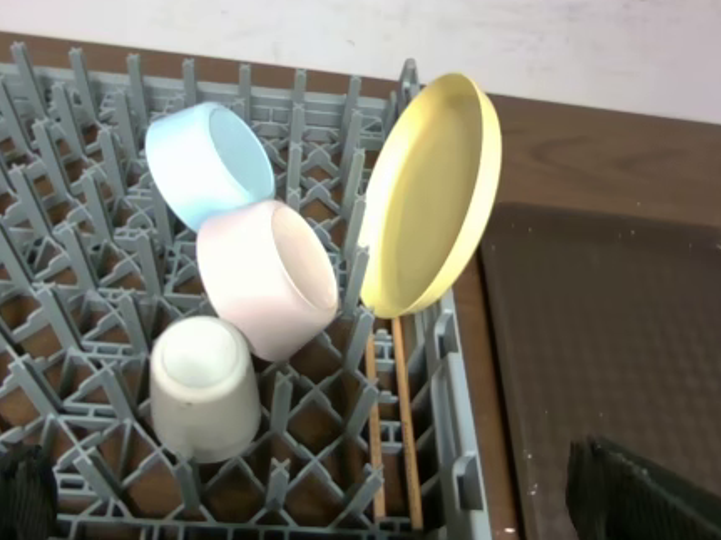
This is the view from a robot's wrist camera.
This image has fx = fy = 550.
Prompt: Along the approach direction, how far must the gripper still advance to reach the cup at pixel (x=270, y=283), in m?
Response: 0.239 m

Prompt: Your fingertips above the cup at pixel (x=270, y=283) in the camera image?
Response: no

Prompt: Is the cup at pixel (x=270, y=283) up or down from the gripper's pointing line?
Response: down

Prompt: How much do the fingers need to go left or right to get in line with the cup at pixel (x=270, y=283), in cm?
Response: 2.2 cm left

